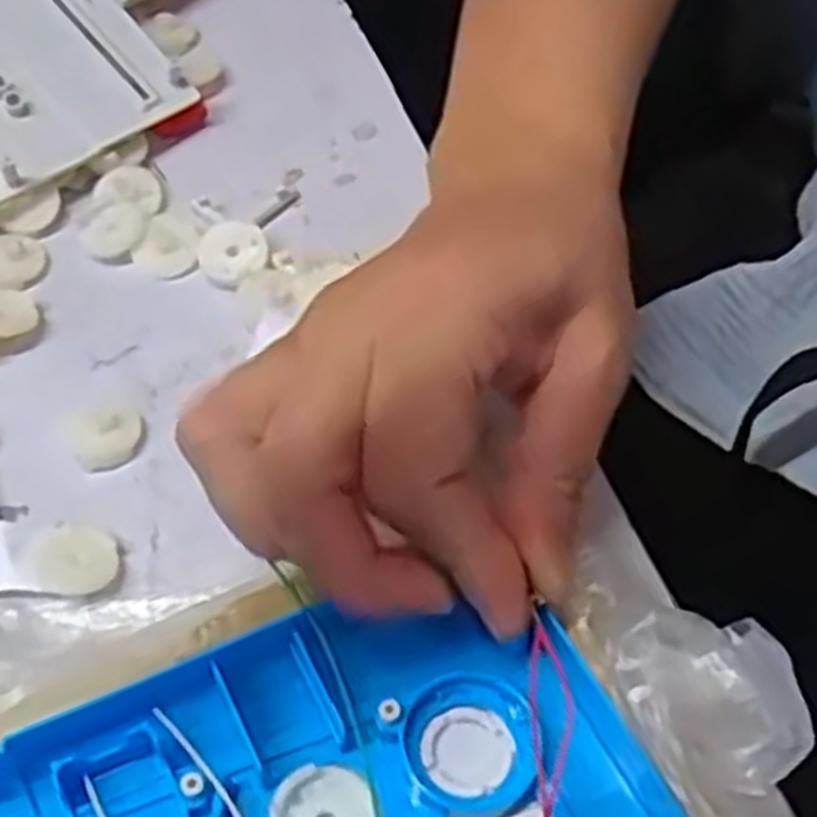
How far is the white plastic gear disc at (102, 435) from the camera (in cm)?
32.4
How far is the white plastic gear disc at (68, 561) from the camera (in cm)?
29.8
